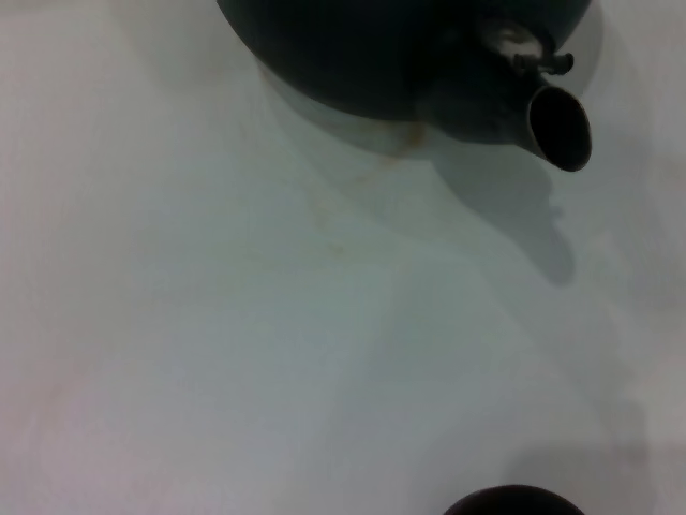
How much distance lies between pixel (629, 115) and the teapot @ (364, 55), point to point in cm? Roughly is fine.
12 cm
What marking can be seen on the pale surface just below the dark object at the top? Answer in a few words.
Faint brownish stains
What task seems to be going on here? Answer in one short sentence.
It isn't clear, but it may involve handling or pouring from the dark spouted pot.
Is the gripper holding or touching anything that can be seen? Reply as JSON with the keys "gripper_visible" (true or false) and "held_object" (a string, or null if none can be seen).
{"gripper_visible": false, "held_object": null}
